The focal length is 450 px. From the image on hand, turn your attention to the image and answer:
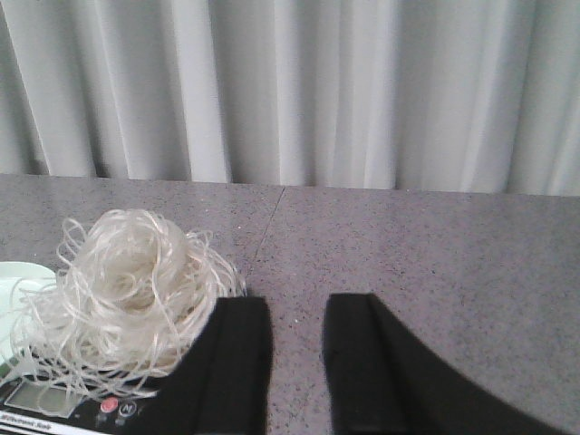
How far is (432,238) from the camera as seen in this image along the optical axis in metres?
0.558

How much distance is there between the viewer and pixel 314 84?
659 mm

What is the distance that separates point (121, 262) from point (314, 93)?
420 mm

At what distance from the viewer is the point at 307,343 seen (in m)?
0.404

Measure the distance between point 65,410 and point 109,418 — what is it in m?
0.034

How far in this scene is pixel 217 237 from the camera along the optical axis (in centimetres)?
57.3

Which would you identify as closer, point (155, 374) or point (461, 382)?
point (461, 382)

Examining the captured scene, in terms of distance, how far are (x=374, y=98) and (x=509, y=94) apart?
18.2cm

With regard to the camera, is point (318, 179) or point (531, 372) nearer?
point (531, 372)

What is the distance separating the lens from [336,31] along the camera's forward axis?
24.37 inches

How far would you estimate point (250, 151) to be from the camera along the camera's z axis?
2.408 feet

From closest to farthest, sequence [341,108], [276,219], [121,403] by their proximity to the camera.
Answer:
[121,403]
[276,219]
[341,108]

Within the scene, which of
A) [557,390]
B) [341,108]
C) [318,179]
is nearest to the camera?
[557,390]

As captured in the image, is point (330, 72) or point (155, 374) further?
point (330, 72)

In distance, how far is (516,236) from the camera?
0.557m

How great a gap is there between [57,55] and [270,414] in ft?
2.049

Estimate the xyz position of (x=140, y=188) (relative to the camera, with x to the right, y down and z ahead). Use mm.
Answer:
(-235, -30, 715)

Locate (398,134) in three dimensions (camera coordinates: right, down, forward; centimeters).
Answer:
(16.5, -10.8, 66.5)

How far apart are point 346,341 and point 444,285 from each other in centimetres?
41.8

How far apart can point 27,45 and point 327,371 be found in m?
0.761

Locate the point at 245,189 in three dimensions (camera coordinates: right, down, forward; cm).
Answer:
(-6.6, -2.7, 69.9)

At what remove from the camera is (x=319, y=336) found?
0.412m

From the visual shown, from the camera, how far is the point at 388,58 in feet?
1.988
